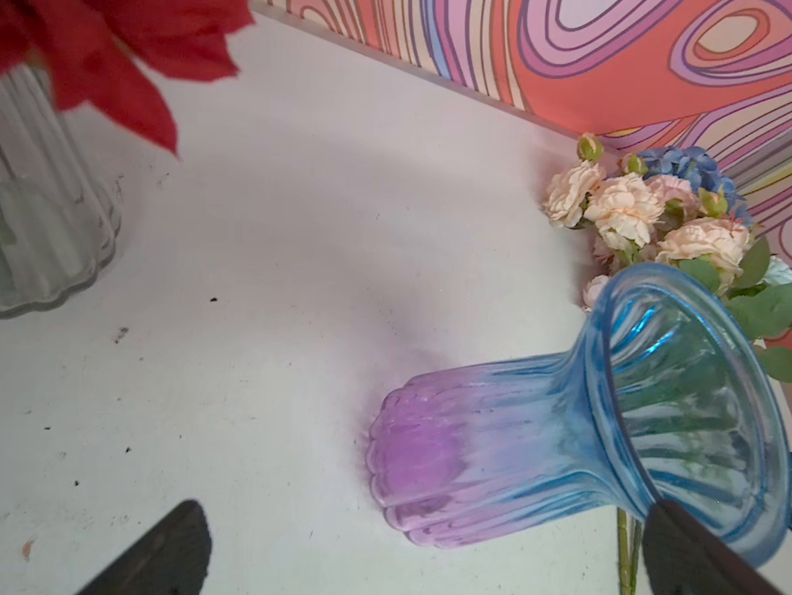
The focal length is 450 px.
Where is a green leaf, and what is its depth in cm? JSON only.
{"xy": [753, 263], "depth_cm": 44.9}
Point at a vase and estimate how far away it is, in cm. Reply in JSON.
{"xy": [610, 434], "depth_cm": 14.2}
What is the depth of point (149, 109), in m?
0.074
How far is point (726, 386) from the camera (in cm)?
19.2
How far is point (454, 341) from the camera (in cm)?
39.2
